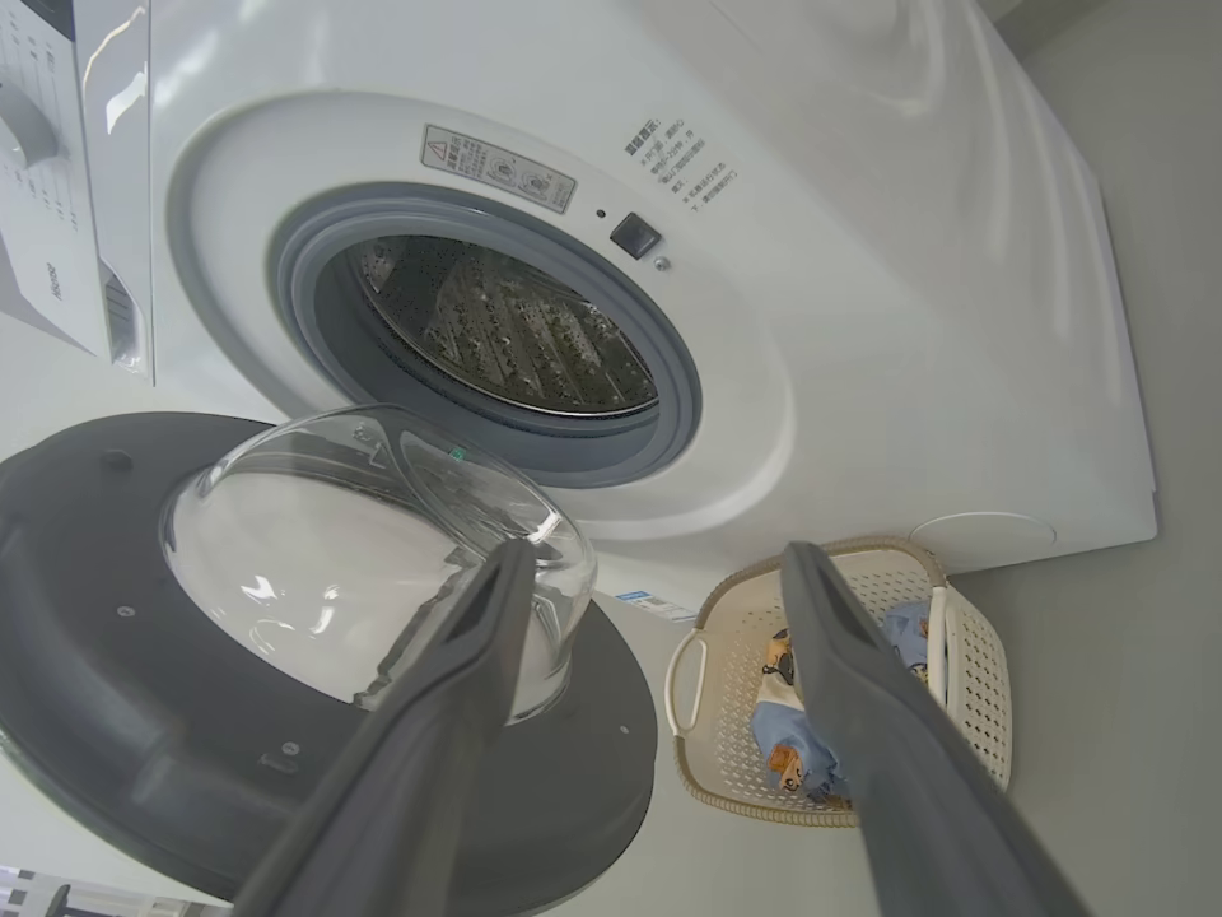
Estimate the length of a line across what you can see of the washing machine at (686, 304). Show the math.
Actual size ≈ 97.2 cm
Edge pixels: (33, 304), (1120, 304)
Size in pixels = 1120 − 33 = 1087 px
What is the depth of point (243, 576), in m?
0.329
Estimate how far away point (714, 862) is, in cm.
70.6
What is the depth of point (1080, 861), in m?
0.439
